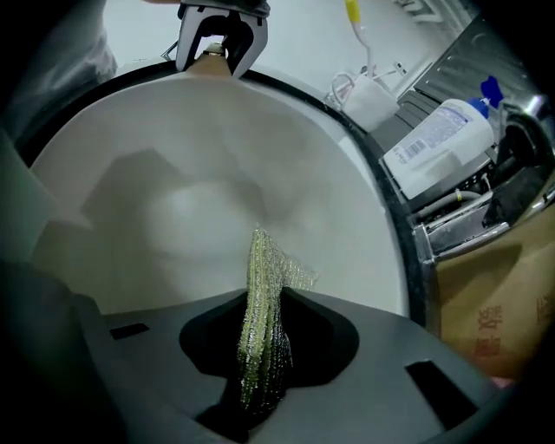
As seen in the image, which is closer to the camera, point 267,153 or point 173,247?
point 173,247

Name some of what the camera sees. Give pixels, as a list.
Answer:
- green mesh scrubber (264,260)

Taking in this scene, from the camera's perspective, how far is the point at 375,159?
135 millimetres

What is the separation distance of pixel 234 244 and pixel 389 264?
0.145m

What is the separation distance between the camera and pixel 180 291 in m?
0.091

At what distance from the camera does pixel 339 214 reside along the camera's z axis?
0.428ft

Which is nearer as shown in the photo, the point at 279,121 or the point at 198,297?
the point at 198,297

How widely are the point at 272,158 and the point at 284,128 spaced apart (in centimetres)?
3.7

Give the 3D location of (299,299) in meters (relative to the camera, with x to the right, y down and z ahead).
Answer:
(0.018, 0.056, 0.086)

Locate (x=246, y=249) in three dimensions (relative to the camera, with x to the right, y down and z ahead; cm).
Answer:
(-2.9, 2.9, 13.3)

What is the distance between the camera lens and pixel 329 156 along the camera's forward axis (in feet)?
0.427

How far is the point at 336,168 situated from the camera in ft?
0.429

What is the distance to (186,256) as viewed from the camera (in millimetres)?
106

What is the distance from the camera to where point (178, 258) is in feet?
0.335

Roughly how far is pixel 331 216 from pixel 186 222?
0.502 feet

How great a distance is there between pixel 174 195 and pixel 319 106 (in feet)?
0.847

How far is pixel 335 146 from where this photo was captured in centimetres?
12.6

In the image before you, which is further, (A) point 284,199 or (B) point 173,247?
(A) point 284,199
